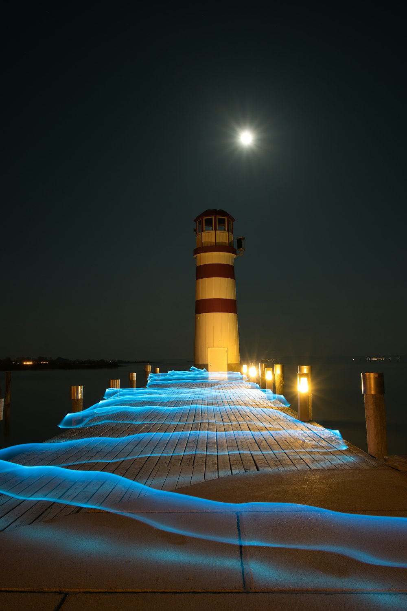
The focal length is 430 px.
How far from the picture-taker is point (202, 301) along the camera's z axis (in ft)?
69.4

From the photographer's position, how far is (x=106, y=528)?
2875mm

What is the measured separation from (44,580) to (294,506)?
1800 mm

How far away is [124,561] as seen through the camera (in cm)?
239

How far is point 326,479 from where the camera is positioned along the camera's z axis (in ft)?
13.1

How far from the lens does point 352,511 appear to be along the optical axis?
10.2 ft

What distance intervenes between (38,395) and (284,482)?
120 feet

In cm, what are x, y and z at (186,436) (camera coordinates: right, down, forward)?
(-26, 199, 659)

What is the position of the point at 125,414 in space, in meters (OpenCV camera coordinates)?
(-1.75, 2.44, 9.69)

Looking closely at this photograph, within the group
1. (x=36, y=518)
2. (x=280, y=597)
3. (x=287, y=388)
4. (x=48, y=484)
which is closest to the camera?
(x=280, y=597)

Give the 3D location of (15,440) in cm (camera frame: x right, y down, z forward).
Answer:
(-764, 546, 1762)

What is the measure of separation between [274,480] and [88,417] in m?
6.80

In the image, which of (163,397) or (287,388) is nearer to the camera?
(163,397)

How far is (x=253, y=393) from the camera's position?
1400cm

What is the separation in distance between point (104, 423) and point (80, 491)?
4.93 meters

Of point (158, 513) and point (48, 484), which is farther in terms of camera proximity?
point (48, 484)

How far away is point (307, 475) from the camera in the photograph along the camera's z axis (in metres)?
4.16

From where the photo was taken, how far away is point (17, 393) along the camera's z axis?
131 ft

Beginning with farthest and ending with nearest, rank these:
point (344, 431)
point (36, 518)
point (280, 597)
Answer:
point (344, 431) > point (36, 518) > point (280, 597)

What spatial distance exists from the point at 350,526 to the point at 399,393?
116 feet

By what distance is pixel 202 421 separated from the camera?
8.14 meters

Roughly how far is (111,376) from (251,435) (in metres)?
58.4

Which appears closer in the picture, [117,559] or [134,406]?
[117,559]
